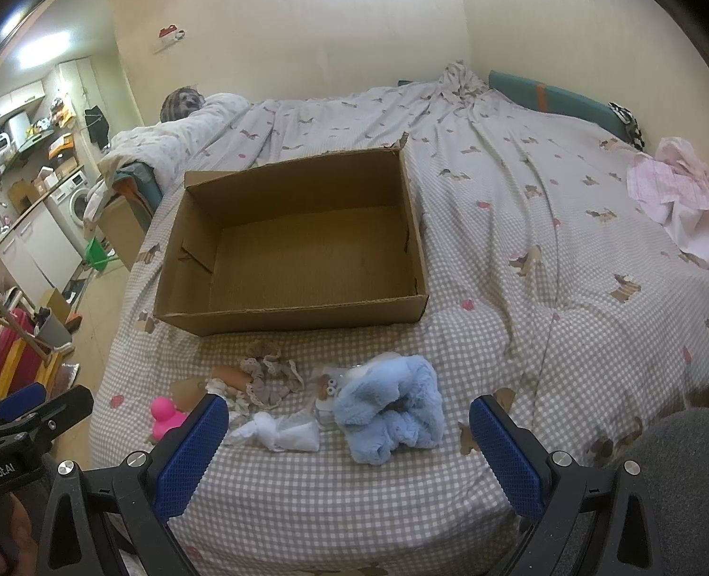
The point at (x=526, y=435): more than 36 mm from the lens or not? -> yes
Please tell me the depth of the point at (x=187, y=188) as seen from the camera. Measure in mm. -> The z-distance from the camera to the point at (x=187, y=188) is 328 mm.
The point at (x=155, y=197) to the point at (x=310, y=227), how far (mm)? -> distance from the point at (x=155, y=197) to the point at (x=310, y=227) is roughly 495 mm
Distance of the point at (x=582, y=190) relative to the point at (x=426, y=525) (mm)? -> A straight line from the point at (x=426, y=525) to the point at (x=582, y=190) would be 676 mm long.
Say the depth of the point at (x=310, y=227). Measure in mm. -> Looking through the camera, the point at (x=310, y=227) is about 399 mm away.
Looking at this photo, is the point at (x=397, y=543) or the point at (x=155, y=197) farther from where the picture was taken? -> For the point at (x=397, y=543) versus the point at (x=155, y=197), the deeper object is the point at (x=155, y=197).
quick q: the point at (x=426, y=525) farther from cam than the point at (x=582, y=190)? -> no
